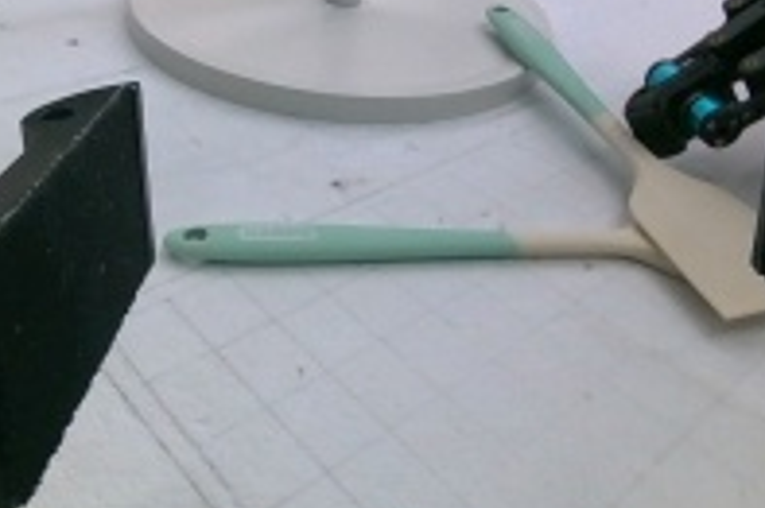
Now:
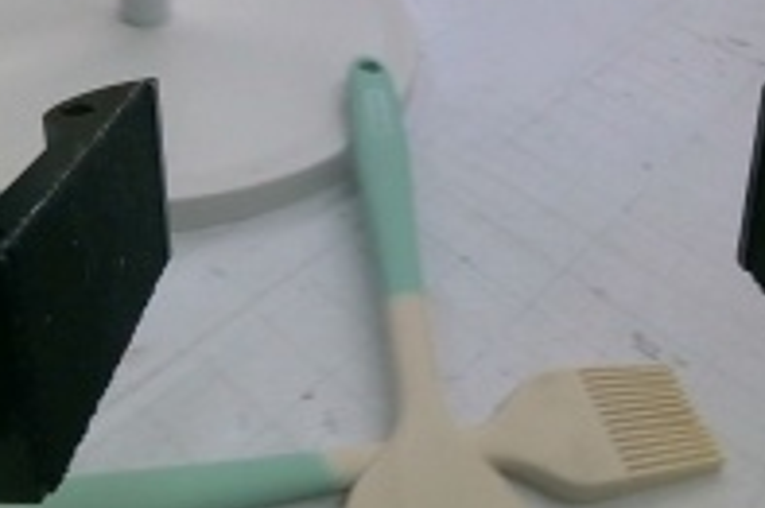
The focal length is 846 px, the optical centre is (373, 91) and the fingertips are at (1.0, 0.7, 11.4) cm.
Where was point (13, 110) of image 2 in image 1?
[262, 48]
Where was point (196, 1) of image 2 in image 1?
out of view
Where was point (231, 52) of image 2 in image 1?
[410, 25]
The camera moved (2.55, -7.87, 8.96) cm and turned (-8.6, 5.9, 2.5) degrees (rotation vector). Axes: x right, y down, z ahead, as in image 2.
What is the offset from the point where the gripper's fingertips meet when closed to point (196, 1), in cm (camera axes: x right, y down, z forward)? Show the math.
Match in image 1: out of view, so can't triangulate
Depth ~ 33.4 cm
Right of the camera = (x - centre x) * depth / focal length = (196 - 373) * 33.4 / 846 = -7.0 cm
Down from the camera = (y - centre y) * depth / focal length = (1 - 91) * 33.4 / 846 = -3.6 cm
From the fingertips = (right, down, depth) - fingertips = (-7.0, -3.6, 33.4) - (1.0, 0.7, 11.4) = (-8.0, -4.3, 22.0) cm
Between the fingers? no
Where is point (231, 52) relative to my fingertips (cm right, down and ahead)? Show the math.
Match in image 1: (410, 25)
Lens distortion: small
Without the rotation = (410, 25) rotated by (8.6, -5.9, -2.5) degrees = (317, -105)
Disparity in y = -105 - 52 = -157 px
Pixels from centre = -105 - 91 = -196 px
Depth = (focal length * move down - pixels from centre * move ahead) / disparity = (846 * (-7.87) - (-196) * 8.96) / (-157) = (-6658.02 - (-1756.16)) / (-157) = -4901.86 / (-157) = 31.2 cm
Right of the camera = (x - centre x) * depth / focal length = (231 - 373) * 31.2 / 846 = -5.2 cm
Down from the camera = (y - centre y) * depth / focal length = (52 - 91) * 31.2 / 846 = -1.4 cm
From the fingertips = (right, down, depth) - fingertips = (-5.2, -1.4, 31.2) - (1.0, 0.7, 11.4) = (-6.2, -2.1, 19.8) cm
Between the fingers? no
